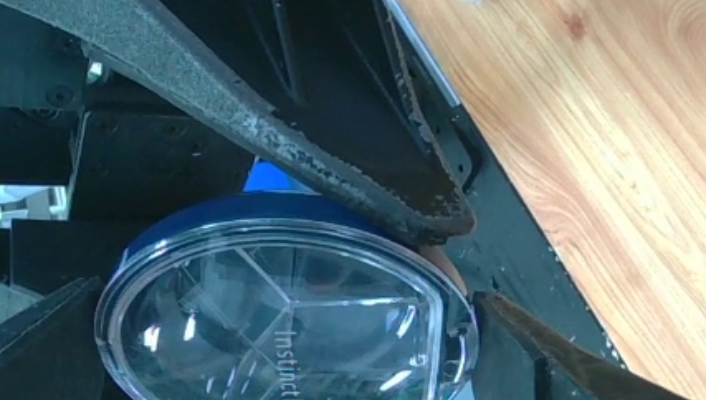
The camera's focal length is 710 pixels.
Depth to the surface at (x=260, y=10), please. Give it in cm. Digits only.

14.3

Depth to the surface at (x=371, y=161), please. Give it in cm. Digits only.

12.2

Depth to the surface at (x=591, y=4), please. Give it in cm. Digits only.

41.6

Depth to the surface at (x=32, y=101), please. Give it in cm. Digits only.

16.3

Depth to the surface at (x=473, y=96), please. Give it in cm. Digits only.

52.7

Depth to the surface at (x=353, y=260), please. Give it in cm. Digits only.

12.1

